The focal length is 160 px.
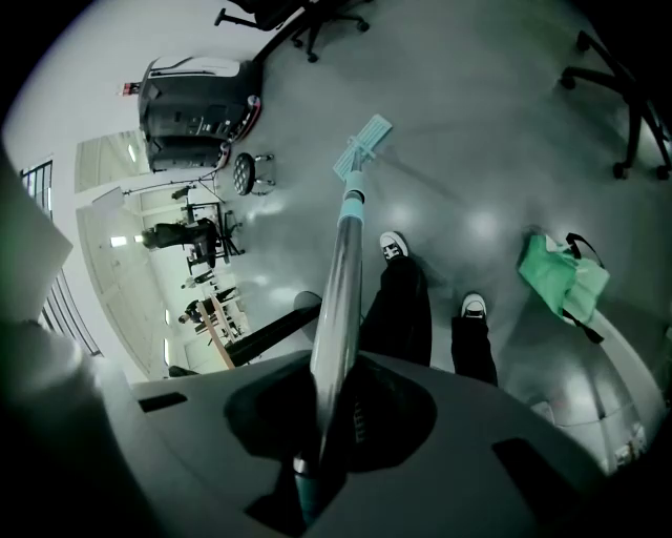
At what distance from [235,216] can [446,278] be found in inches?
91.75

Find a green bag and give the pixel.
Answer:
(563,276)

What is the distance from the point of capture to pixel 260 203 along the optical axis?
4.468 feet

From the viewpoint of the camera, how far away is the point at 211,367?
182.09 inches

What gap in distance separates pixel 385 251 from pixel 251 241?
1.619 meters

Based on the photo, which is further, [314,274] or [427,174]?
[314,274]

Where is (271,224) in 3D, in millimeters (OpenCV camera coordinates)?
(-585, -406, 1344)

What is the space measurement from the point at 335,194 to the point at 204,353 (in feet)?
25.877

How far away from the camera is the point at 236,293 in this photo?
9.832 feet

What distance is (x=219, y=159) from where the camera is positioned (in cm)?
156.9

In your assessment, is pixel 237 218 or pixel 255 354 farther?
pixel 237 218

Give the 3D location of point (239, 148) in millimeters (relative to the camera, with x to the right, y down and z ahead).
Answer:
(-1094, -1373, 1378)

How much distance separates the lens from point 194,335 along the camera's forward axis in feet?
17.697

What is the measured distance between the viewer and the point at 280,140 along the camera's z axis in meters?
0.973

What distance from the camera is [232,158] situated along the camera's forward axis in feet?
5.050

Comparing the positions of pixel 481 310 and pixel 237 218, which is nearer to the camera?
pixel 481 310

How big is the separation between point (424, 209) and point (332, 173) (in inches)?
21.11

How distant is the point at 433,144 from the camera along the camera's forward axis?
48.6 centimetres
